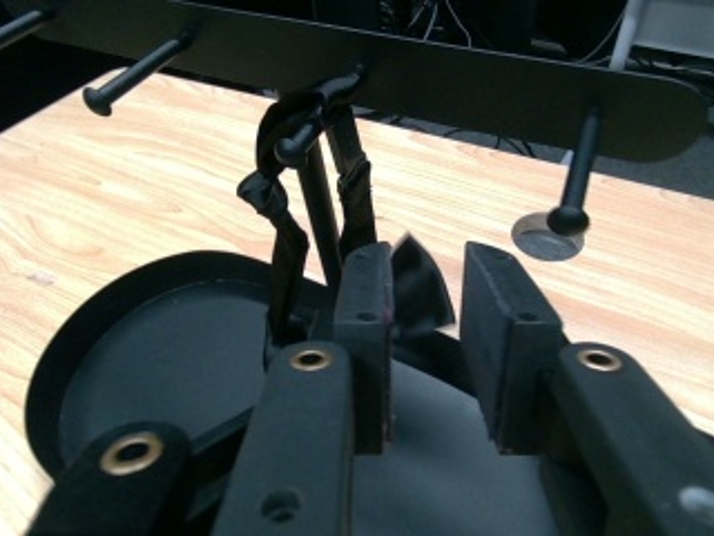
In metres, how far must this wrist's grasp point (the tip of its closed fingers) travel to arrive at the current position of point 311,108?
0.056

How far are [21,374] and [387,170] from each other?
0.292 m

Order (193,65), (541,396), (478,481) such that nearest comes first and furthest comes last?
(541,396), (193,65), (478,481)

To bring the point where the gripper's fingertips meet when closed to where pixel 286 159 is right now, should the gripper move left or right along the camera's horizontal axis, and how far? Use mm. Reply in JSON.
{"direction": "left", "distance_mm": 33}

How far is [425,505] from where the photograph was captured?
22.7cm

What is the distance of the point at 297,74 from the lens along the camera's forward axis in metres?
0.154

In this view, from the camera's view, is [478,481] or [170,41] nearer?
[170,41]

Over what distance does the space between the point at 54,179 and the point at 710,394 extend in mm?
531

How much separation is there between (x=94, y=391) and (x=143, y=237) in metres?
0.134

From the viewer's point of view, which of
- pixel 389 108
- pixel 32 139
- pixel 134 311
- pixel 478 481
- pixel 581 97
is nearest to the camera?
pixel 581 97

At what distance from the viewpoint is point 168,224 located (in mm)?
395

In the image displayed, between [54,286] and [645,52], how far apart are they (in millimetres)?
1855

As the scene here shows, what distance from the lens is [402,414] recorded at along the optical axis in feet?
0.852

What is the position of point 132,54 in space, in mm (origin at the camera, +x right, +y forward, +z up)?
(-83, 185, 79)

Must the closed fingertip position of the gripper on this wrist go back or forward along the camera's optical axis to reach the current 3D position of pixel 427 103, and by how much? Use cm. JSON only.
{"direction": "forward", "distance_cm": 2.8}

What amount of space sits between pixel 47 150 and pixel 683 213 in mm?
567

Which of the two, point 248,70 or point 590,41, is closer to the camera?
point 248,70

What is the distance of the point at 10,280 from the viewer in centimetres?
37.5

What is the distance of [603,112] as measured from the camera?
0.118 meters

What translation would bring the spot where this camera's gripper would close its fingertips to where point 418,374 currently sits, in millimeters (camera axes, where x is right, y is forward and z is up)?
(19, 162, -54)

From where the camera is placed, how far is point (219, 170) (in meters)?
0.437

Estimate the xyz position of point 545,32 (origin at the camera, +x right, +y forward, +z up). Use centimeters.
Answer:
(71.0, 177.2, 88.6)

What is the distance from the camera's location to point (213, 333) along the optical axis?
0.312 metres

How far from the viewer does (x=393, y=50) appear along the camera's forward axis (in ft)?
0.432

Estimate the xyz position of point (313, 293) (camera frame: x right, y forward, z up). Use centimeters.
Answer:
(-2.5, 29.2, -1.5)

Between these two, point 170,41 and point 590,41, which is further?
point 590,41
